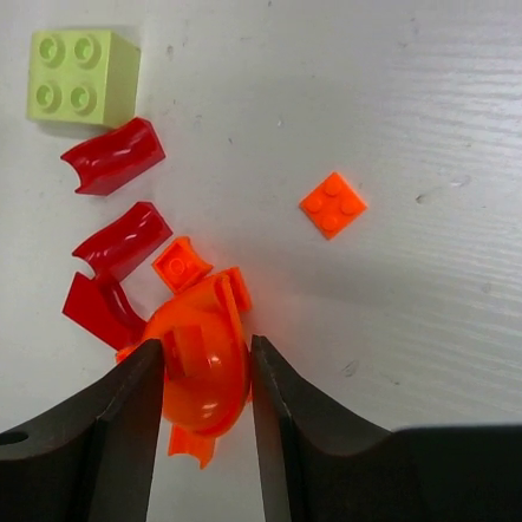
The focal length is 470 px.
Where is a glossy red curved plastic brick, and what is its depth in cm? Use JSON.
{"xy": [109, 160], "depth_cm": 17.3}
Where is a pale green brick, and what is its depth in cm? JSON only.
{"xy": [83, 70], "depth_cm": 16.4}
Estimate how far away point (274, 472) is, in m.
0.077
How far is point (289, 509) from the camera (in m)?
0.059
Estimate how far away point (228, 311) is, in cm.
15.3
